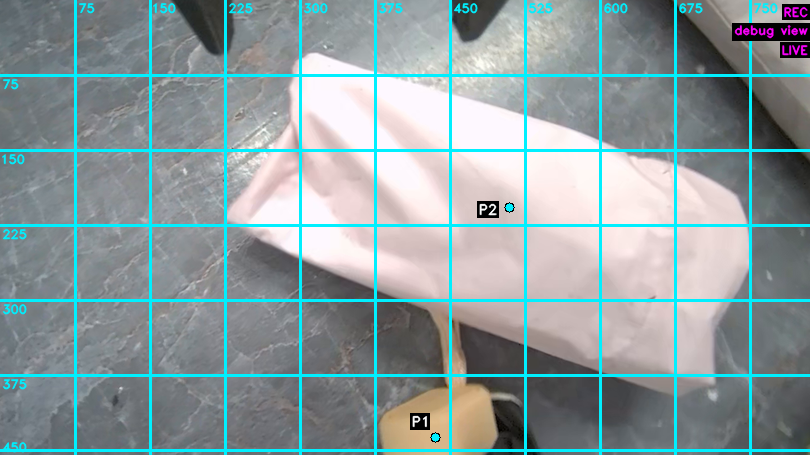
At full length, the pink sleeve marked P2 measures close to 185 millimetres.
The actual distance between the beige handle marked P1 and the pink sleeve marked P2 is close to 86 millimetres.
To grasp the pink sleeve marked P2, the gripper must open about 84 millimetres.
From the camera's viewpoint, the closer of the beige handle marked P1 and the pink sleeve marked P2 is the beige handle.
